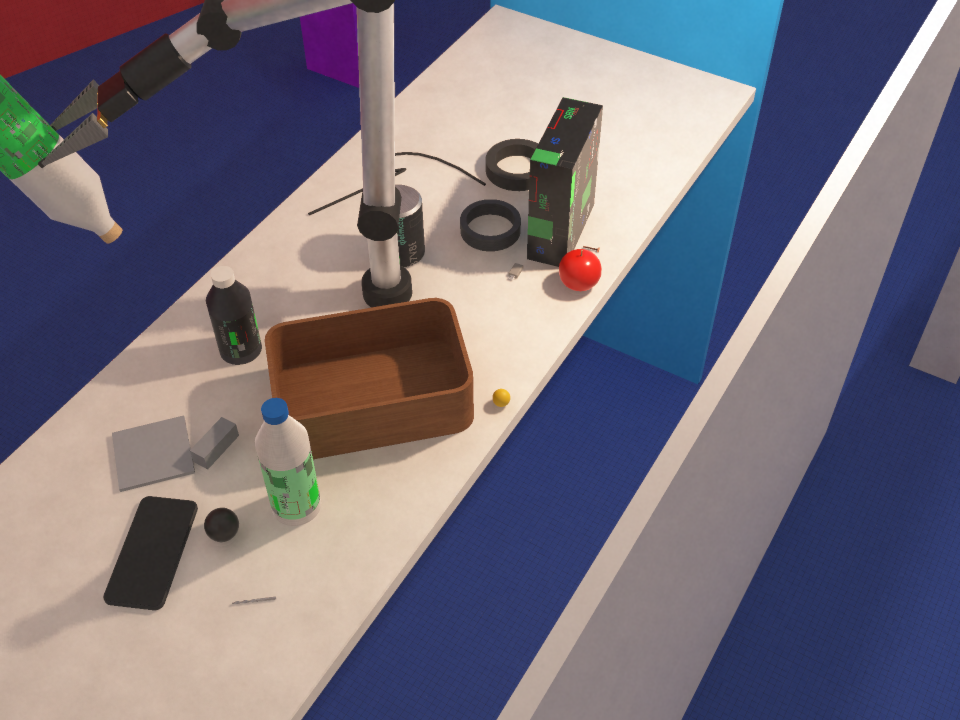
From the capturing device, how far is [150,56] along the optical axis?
1.462 metres

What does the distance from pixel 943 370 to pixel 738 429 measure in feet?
5.493

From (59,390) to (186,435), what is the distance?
1.281 meters

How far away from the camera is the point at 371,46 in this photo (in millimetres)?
1349

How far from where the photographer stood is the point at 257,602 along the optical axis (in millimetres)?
1360

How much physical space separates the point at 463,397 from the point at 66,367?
61.46 inches

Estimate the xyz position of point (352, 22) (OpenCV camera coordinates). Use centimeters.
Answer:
(-36.7, -97.2, 325.6)

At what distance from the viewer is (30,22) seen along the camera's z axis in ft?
11.222

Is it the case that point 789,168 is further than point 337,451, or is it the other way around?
point 789,168

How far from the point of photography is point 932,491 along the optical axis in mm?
2450

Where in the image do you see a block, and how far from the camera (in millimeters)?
(214, 443), 1486 millimeters

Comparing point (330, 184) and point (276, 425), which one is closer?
point (276, 425)

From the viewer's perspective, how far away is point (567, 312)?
1672mm

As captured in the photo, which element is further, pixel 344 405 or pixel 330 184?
pixel 330 184

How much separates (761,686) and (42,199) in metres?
1.543

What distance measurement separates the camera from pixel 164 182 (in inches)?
123.92

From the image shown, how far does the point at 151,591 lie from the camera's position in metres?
1.361

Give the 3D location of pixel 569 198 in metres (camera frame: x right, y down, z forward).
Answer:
(0.129, -0.232, 1.627)
